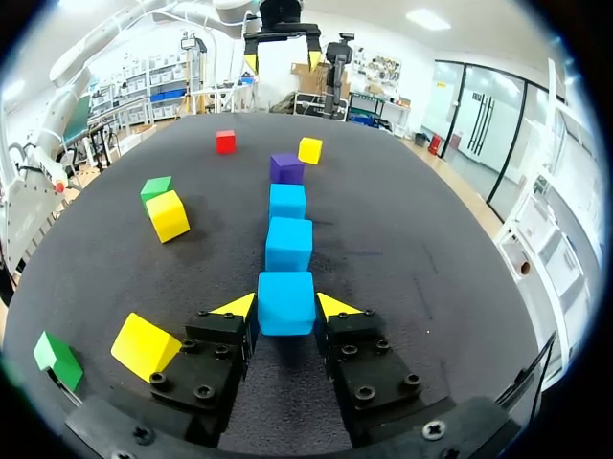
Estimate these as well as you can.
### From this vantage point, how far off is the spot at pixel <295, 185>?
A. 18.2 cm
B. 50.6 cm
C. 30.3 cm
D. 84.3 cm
A

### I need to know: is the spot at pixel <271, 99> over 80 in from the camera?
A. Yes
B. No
A

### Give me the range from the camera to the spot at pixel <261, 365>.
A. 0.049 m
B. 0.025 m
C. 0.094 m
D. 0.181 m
C

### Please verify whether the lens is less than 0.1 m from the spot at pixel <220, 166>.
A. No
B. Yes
A

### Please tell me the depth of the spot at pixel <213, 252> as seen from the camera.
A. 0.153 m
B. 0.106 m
A

